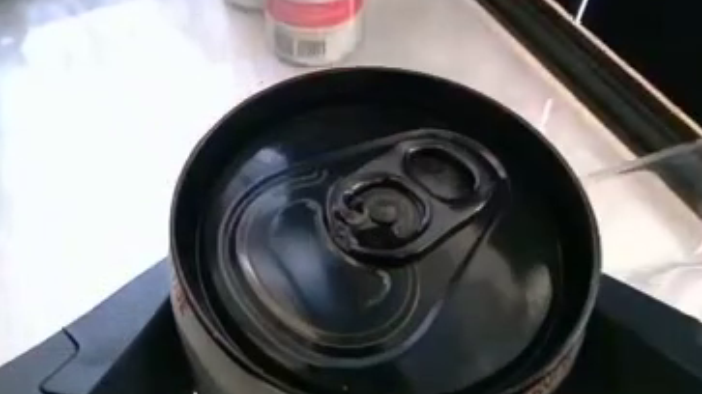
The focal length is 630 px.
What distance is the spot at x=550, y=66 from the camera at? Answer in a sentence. The camera is separated from the spot at x=550, y=66 by 37.0 centimeters.
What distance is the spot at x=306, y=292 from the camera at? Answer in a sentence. The camera is separated from the spot at x=306, y=292 by 8.1 centimeters.
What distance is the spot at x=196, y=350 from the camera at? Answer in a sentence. The camera is separated from the spot at x=196, y=350 by 8.1 centimeters.
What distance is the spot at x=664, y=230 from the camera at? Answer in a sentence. The camera is separated from the spot at x=664, y=230 by 31.1 centimeters.
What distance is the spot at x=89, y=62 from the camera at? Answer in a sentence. The camera is separated from the spot at x=89, y=62 by 36.2 centimeters.
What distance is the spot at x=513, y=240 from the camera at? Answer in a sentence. The camera is separated from the spot at x=513, y=240 by 8.9 centimeters.
